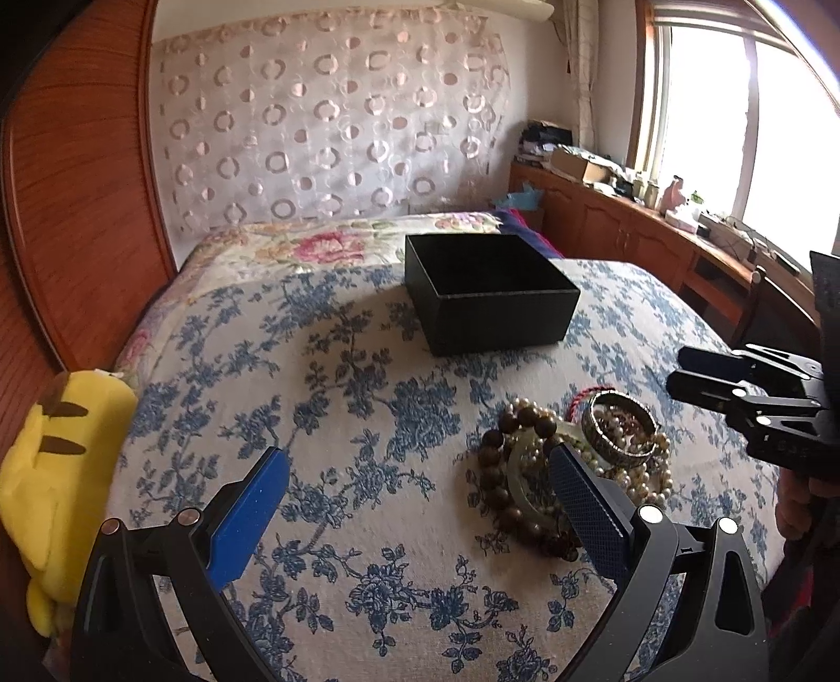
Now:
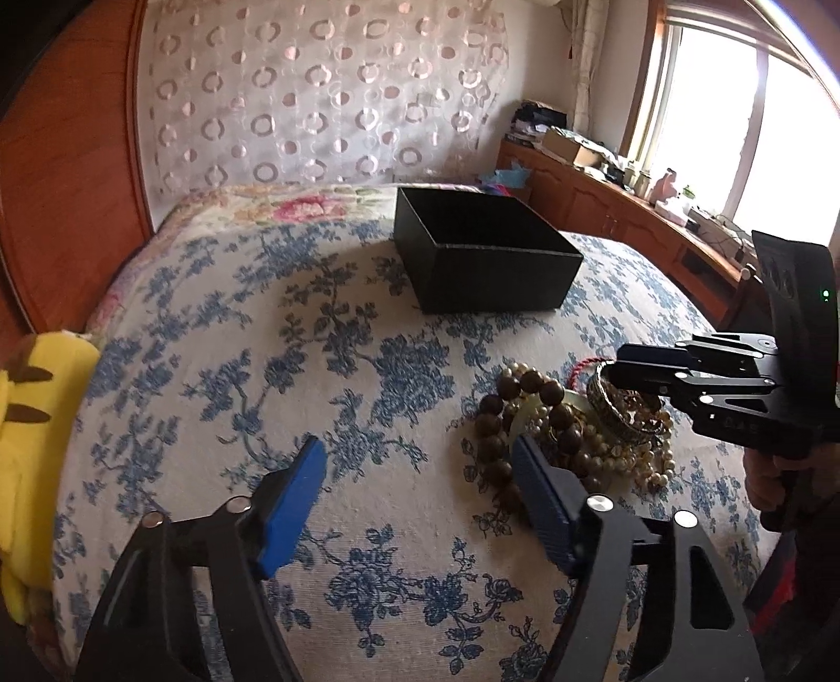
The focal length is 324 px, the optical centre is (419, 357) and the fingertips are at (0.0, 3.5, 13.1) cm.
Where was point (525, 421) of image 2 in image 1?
[522, 452]
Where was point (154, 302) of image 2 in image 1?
[187, 350]
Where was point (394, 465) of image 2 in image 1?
[406, 494]
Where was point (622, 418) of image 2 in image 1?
[612, 445]
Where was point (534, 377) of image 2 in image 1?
[529, 413]
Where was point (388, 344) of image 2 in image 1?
[402, 388]
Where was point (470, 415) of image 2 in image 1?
[474, 449]
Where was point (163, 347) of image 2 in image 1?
[199, 393]
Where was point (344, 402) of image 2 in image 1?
[363, 440]
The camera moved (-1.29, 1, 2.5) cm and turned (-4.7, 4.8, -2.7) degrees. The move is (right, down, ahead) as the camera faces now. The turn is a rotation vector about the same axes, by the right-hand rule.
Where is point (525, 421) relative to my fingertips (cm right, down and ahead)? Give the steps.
In image 1: (522, 452)
Lens distortion: small
Without the rotation = (522, 452) rotated by (4.7, -4.8, 2.7) degrees = (487, 426)
Shift in x = 487 - 525 = -38 px
Pixels from centre = 487 - 419 = 68 px
Depth = (focal length * move right - pixels from centre * move ahead) / shift = (324 * (-1.29) - 68 * 2.5) / (-38) = (-417.96 - 170) / (-38) = -587.96 / (-38) = 15.5 cm
Right of the camera ≈ 5.4 cm
Down from the camera ≈ 3.2 cm
From the fingertips = (right, down, depth) - fingertips = (5.4, 3.2, 15.5) - (0.0, 3.5, 13.1) = (5.4, -0.3, 2.4) cm
Between the fingers? no
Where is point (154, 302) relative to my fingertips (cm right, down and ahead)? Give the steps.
In image 1: (187, 350)
Lens distortion: too large to triangulate
Depth by eye ≈ 20.9 cm
Right of the camera ≈ -23.2 cm
Down from the camera ≈ -4.8 cm
From the fingertips = (right, down, depth) - fingertips = (-23.2, -4.8, 20.9) - (0.0, 3.5, 13.1) = (-23.2, -8.3, 7.8) cm
Between the fingers? no
